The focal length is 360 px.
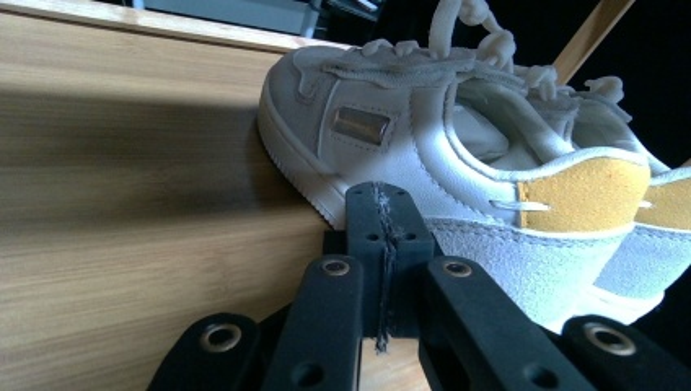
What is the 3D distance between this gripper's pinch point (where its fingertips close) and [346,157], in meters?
0.023

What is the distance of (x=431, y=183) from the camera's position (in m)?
0.102

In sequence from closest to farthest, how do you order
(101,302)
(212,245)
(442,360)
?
1. (442,360)
2. (101,302)
3. (212,245)

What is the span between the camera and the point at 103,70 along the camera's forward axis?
0.158 m

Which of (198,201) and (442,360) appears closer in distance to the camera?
(442,360)

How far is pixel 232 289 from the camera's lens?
108 millimetres

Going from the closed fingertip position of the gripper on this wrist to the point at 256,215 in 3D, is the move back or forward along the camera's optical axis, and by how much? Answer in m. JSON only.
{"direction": "forward", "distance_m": 0.018}

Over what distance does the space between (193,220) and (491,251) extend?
0.314ft

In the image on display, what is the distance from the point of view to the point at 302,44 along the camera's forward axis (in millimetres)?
247

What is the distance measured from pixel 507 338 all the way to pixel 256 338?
39 millimetres

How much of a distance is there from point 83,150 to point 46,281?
0.053 meters

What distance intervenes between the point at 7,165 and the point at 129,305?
65 millimetres

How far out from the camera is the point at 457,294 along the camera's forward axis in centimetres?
6.3

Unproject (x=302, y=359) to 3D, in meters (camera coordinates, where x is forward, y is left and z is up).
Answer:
(0.050, 0.006, -0.023)

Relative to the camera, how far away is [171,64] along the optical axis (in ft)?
0.592

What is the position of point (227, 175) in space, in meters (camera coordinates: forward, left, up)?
(0.141, 0.047, 0.008)

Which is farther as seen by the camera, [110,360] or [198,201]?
[198,201]

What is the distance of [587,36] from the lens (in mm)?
297

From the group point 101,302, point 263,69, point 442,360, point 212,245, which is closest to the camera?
point 442,360

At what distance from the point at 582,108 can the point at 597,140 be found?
0.060 ft

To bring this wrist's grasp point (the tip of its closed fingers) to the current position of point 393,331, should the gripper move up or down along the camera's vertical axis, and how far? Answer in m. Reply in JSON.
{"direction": "down", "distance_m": 0.023}

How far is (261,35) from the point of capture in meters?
0.235

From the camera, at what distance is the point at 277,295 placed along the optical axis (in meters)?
0.112

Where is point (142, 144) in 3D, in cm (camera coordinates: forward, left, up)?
(13.6, 7.9, 2.0)

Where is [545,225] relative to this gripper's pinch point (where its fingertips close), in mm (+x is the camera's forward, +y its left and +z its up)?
(1, -56, -2)

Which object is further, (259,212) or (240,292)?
(259,212)

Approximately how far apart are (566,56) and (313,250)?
0.313 meters
